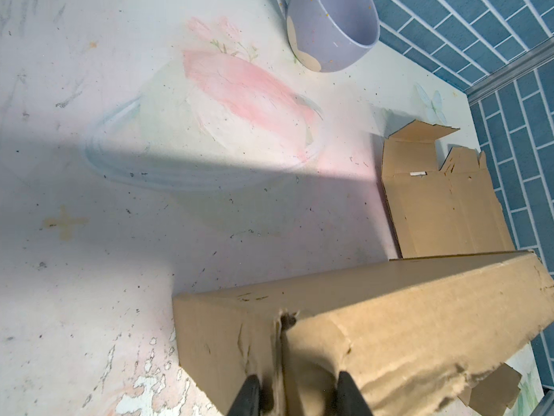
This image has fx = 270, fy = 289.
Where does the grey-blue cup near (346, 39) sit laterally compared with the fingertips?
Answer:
My estimate is 6.3 cm to the right.
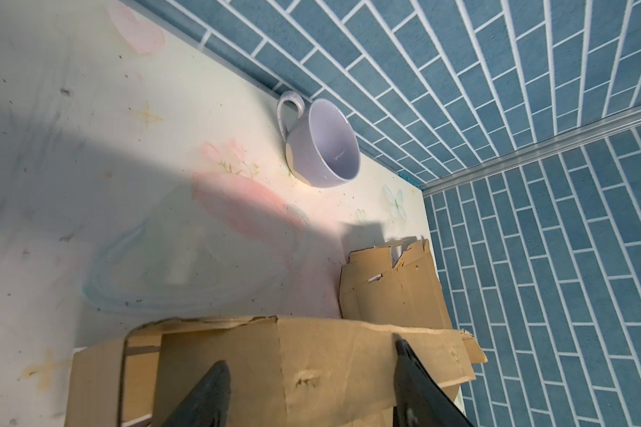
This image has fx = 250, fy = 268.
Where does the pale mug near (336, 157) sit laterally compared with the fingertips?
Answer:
My estimate is 5.0 cm to the right.
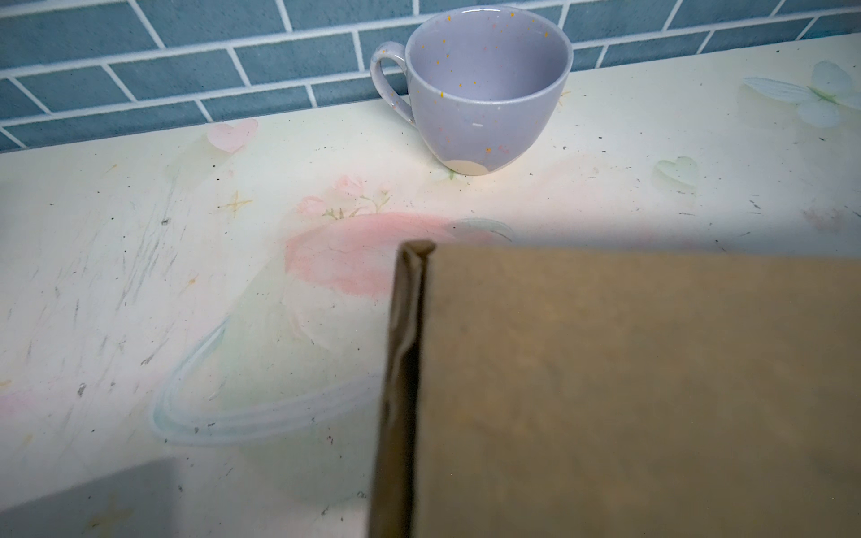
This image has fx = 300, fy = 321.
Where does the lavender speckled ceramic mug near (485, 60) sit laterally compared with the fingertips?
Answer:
My estimate is 6.3 cm to the right.
